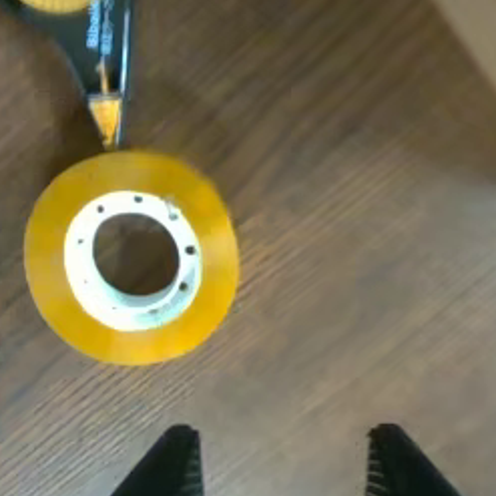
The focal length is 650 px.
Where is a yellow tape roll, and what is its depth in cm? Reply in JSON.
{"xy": [127, 328], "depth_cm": 16.9}
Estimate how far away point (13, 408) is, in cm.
18.8
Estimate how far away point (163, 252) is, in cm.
18.5
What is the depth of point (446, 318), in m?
0.203
